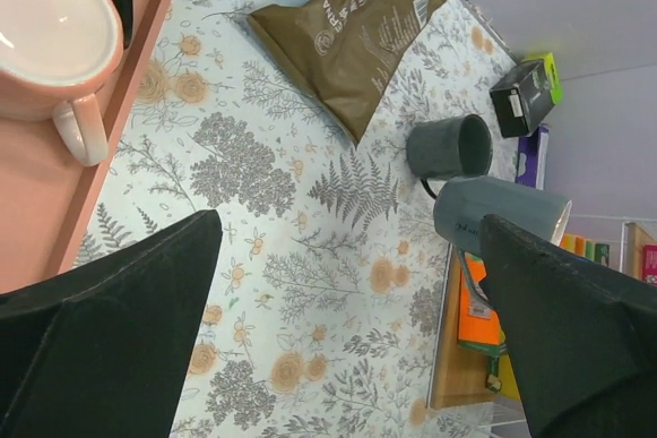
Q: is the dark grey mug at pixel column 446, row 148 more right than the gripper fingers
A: Yep
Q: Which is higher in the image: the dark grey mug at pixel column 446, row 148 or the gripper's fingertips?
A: The dark grey mug at pixel column 446, row 148
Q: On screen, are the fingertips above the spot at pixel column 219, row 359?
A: Yep
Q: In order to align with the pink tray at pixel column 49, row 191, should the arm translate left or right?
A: Left
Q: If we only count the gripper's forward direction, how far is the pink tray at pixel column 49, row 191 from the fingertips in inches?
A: 4.2 in
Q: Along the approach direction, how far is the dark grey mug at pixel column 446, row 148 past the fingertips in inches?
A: 12.0 in
